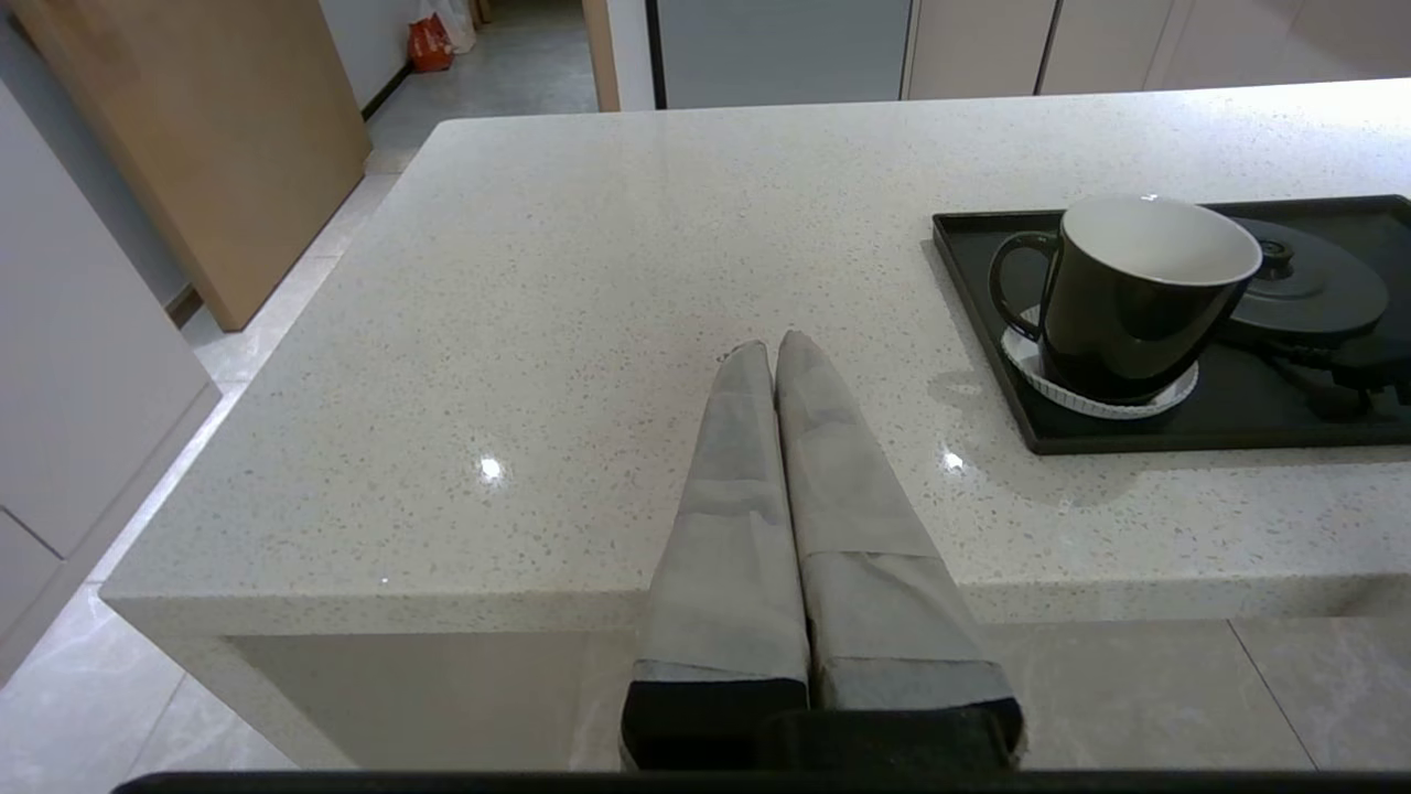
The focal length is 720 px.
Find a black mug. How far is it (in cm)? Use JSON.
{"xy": [1153, 260], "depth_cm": 36.8}
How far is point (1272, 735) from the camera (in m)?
1.09
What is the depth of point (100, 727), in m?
1.22
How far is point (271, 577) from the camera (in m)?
0.36
